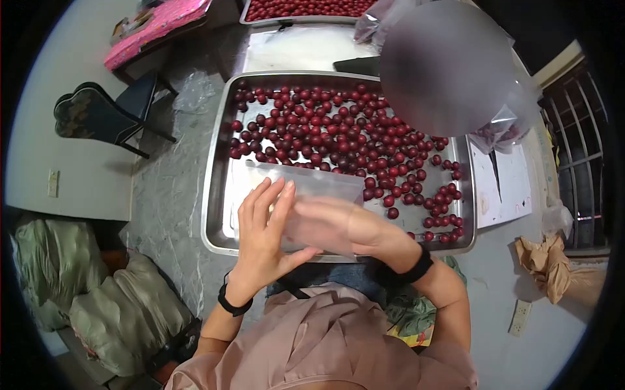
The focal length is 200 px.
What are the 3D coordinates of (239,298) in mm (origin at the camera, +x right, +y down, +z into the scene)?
(-107, 156, 252)

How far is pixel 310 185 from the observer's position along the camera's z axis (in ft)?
0.83

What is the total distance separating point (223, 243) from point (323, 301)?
0.736 ft

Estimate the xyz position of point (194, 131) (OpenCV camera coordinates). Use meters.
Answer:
(-0.940, -0.494, 1.360)

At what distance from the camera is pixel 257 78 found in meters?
0.39

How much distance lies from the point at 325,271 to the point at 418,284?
14.76 inches

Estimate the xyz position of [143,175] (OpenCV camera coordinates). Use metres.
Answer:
(-1.395, -0.147, 1.226)

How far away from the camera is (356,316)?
0.33m

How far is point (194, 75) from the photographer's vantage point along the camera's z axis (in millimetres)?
1279

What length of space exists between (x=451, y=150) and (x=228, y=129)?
53.9 centimetres

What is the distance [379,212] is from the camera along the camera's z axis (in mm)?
394

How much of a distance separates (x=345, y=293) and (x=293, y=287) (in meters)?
0.14

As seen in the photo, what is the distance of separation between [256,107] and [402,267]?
1.400 feet

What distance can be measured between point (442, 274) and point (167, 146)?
5.767 feet

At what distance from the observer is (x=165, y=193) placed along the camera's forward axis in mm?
1203

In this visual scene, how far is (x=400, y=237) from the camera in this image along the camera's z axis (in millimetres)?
223

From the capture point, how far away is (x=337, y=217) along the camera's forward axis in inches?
8.37

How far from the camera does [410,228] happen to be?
0.38m
